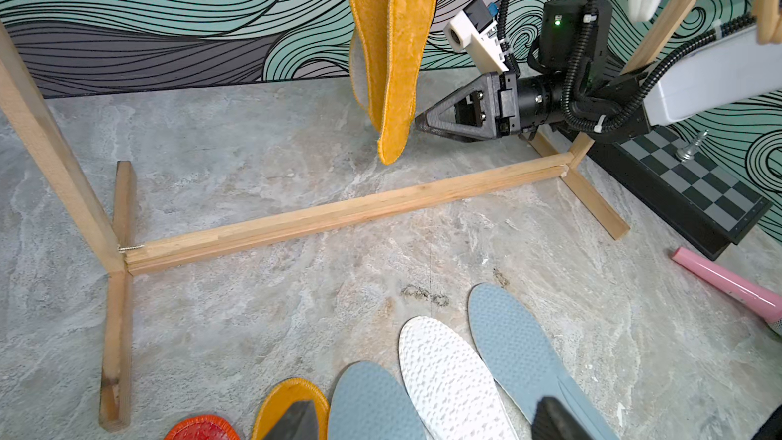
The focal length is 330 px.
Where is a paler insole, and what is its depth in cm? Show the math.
Pixel: (450, 386)
Endpoints: (433, 436), (502, 405)
Apparent size = √((502 − 433)² + (436 − 405)²) = 76 px
Real size ≈ 7.3 cm
Depth = focal length × real size / apparent size = 330 × 7.3 / 76 = 31.7 cm
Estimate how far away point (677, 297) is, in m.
0.458
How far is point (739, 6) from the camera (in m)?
0.608
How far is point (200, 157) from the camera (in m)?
0.432
